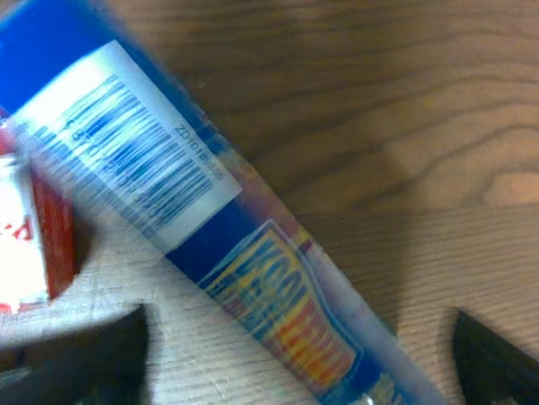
the blue packet lateral offset relative to the gripper (mm): left 31
Image up/down needed from the gripper's centerline for the blue packet: up
